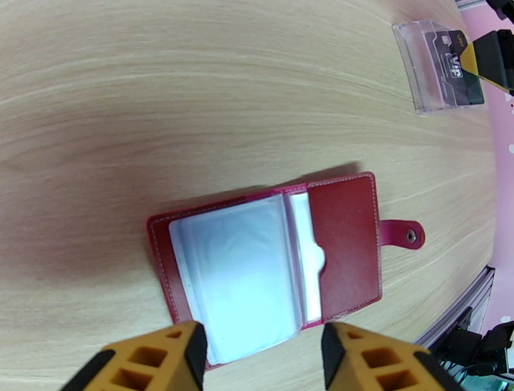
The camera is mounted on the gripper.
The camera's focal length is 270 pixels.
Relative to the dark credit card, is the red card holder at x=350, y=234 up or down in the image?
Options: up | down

down

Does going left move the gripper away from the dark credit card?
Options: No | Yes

Yes

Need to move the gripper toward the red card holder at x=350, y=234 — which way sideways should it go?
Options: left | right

right

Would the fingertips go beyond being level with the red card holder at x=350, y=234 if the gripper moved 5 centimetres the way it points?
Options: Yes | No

No

